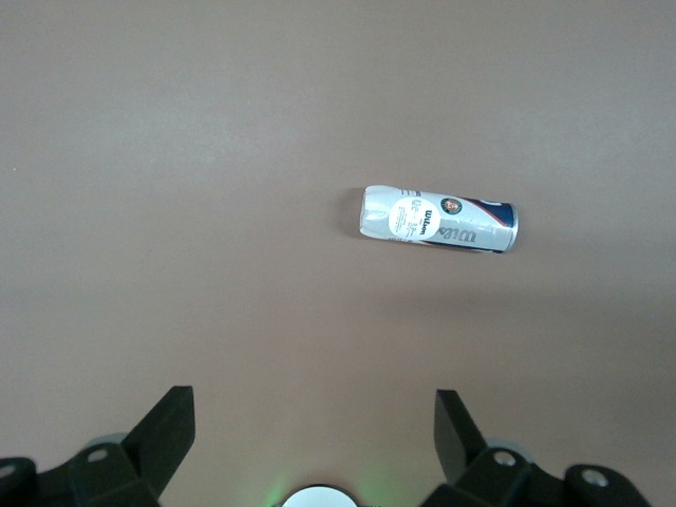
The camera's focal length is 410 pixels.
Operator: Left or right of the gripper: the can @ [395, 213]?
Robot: I'm going with right.
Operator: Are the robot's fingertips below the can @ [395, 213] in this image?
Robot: Yes.
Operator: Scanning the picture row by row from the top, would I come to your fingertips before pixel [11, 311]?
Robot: No.
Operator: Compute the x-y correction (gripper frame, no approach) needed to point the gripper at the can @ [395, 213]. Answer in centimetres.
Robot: Move 8.3 cm right and 8.7 cm up.
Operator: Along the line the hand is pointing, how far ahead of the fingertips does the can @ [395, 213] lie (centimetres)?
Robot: About 40.0 cm, forward only.
